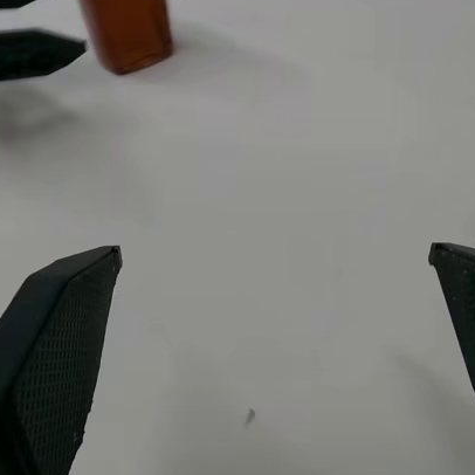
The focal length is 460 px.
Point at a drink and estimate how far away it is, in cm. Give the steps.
Position in the image: (125, 2)
Edge pixels: (89, 31), (166, 13)
Apparent size = √((166 - 89)² + (31 - 13)²) = 79 px
Actual size ≈ 5.7 cm
Depth = focal length · actual size / apparent size = 460 · 5.7 / 79 = 33.2 cm
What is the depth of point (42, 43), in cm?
26.7
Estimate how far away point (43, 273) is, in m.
0.079
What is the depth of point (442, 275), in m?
0.098
